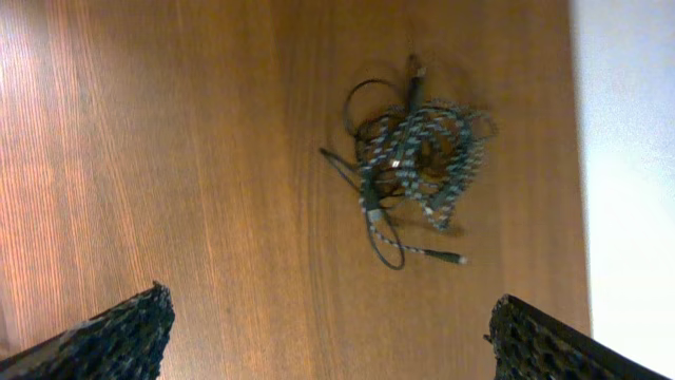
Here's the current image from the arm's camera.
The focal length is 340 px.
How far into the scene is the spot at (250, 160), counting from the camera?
About 38.0 cm from the camera.
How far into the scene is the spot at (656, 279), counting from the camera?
About 42.5 cm from the camera.
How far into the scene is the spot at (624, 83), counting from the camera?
About 43.1 cm from the camera.
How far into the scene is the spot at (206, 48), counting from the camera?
About 36.4 cm from the camera.
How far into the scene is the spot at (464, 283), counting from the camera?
About 45.8 cm from the camera.
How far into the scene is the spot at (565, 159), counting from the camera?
About 49.0 cm from the camera.
